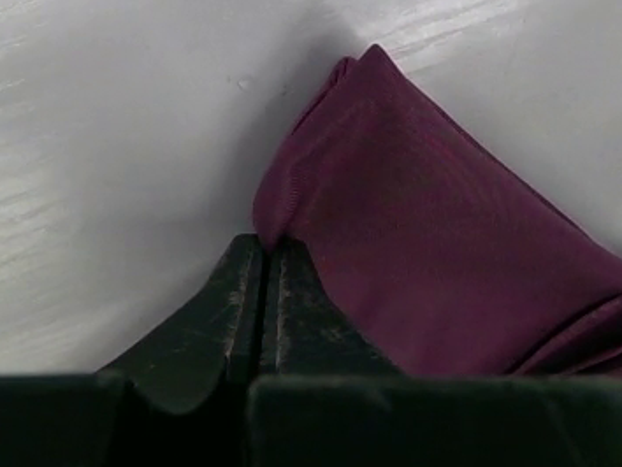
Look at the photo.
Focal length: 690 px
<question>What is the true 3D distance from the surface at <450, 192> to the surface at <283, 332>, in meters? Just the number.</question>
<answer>0.081</answer>
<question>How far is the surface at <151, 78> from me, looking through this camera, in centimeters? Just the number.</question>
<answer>13.5</answer>
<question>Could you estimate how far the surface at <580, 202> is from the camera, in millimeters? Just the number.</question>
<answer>179</answer>
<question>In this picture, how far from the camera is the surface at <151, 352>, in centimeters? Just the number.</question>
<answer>8.5</answer>
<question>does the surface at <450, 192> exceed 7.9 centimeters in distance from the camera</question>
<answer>yes</answer>
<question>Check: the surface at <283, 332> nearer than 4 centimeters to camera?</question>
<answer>no</answer>
